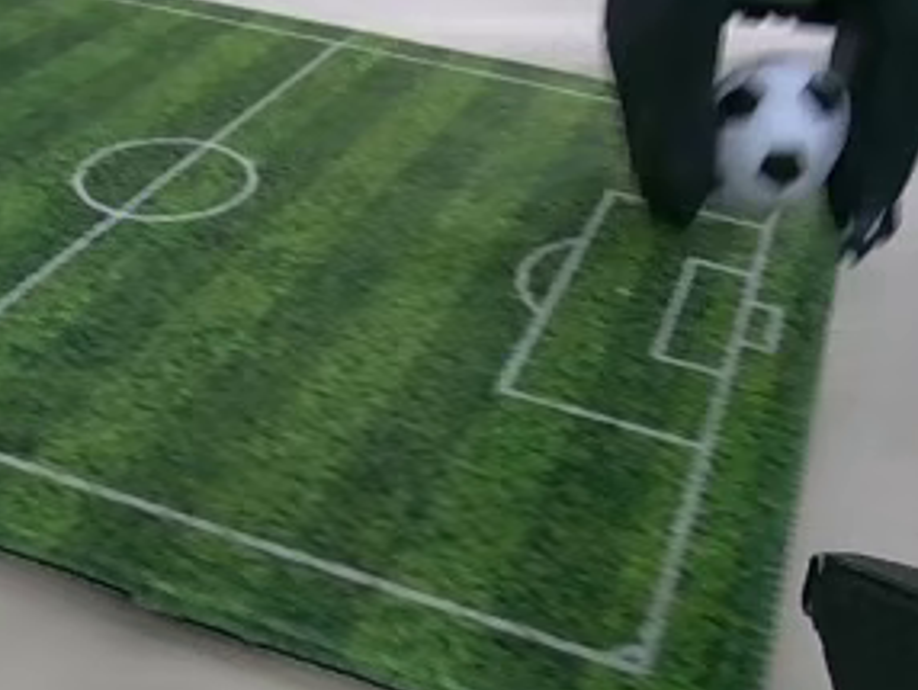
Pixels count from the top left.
Find the true width of the ball.
Answer:
1.9 centimetres
